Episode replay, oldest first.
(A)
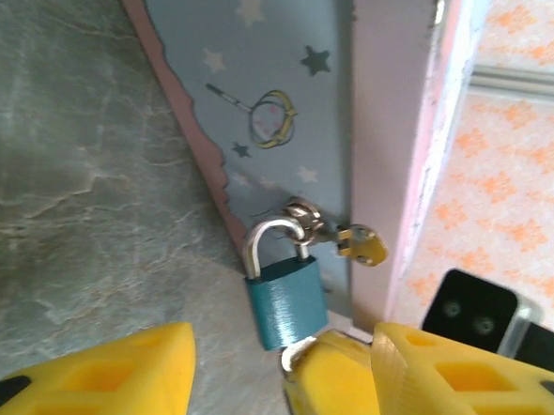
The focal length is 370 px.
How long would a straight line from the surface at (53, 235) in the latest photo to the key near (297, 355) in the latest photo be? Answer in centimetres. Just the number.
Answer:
8.7
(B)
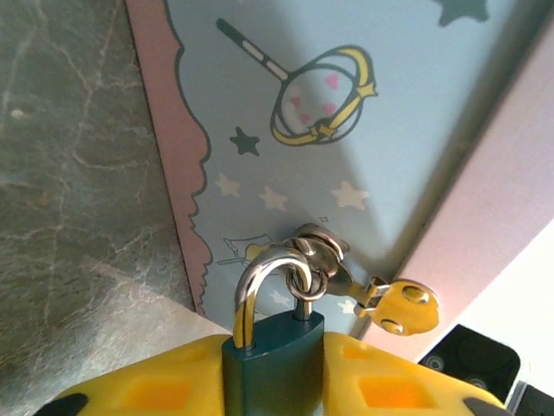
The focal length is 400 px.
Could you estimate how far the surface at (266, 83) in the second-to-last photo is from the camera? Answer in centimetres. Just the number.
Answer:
8.7
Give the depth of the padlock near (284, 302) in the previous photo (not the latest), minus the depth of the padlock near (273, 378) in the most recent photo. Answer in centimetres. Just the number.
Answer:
3.5
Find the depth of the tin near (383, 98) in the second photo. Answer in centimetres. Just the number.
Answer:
6.0
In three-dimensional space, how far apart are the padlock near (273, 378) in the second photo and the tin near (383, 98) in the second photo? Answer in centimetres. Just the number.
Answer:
5.8
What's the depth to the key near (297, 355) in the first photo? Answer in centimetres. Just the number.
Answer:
13.1
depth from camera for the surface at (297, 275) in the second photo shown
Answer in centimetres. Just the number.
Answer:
8.8
